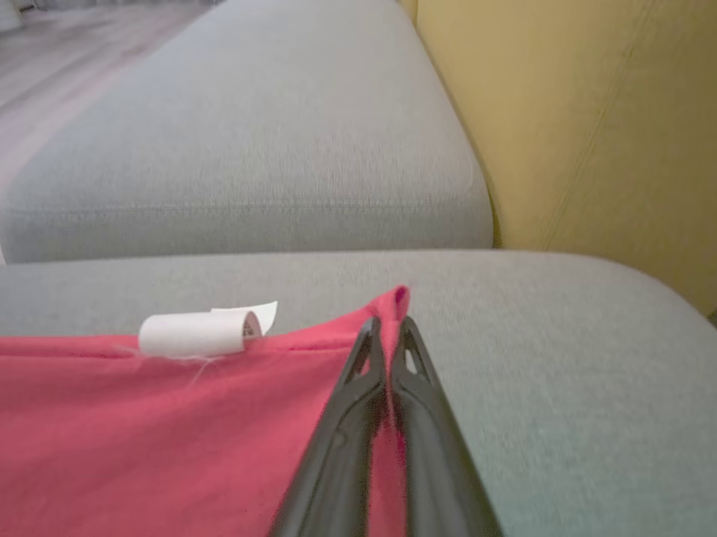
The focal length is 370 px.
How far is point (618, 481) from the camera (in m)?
0.16
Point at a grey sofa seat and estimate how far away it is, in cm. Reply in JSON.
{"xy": [275, 142], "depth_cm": 39.7}
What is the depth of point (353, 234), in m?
0.38
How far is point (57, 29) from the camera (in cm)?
211.6
